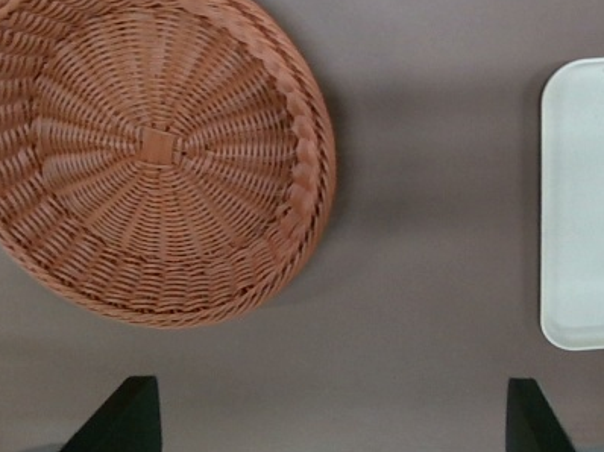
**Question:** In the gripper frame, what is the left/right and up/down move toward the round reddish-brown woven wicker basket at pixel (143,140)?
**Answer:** left by 7.2 in, up by 1.8 in

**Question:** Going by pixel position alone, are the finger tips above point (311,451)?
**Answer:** yes

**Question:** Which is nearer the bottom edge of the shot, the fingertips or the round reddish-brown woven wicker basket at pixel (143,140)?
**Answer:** the fingertips

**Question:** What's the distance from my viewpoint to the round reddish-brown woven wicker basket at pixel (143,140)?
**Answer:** about 19.0 in

